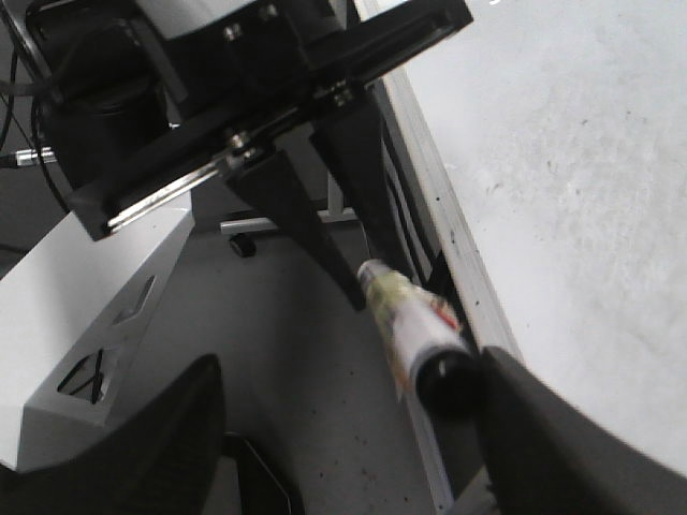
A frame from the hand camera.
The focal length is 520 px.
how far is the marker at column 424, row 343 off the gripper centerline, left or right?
Close to 1.6 centimetres right.
